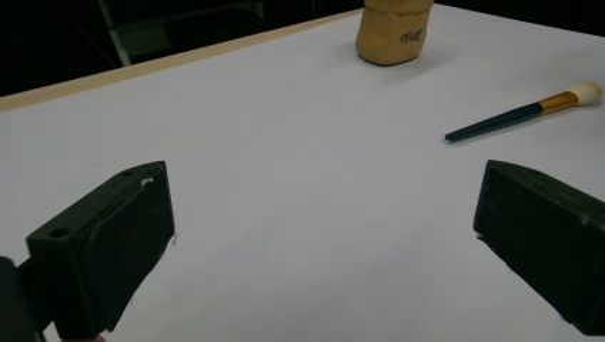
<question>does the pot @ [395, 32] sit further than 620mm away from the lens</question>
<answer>no</answer>
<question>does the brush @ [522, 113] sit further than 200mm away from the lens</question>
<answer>yes</answer>
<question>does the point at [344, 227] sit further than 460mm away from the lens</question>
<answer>no</answer>
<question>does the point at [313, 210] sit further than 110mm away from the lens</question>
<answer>yes</answer>
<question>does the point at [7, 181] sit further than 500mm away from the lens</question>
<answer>no</answer>
